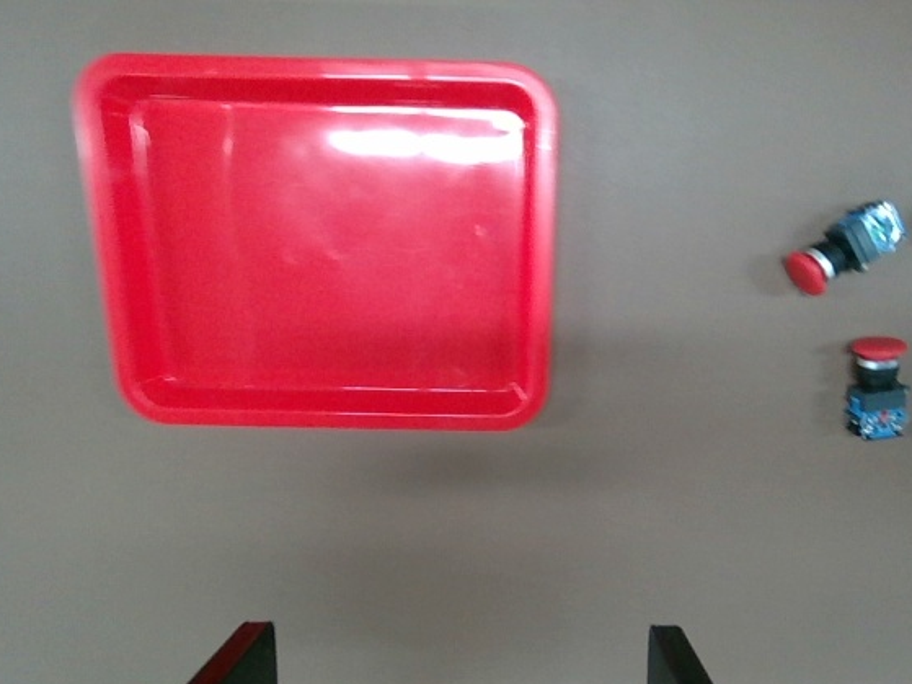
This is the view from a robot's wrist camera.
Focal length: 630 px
distance between the red buttons at (842, 248) and the red tray at (312, 245):
40.0 cm.
the red tray at (312, 245) width:
33.2 cm.
